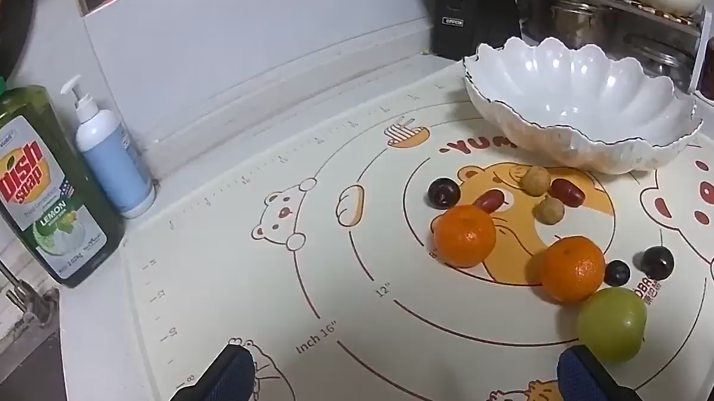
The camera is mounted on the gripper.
Check whether the width of the smaller orange at x=464, y=232 is under 0.1 metres. -> Yes.
Now determine: the white scalloped bowl or the black knife block, which is farther from the camera? -> The black knife block.
which one is more distant the smaller orange at x=464, y=232 or the green fruit at x=611, y=323 -> The smaller orange.
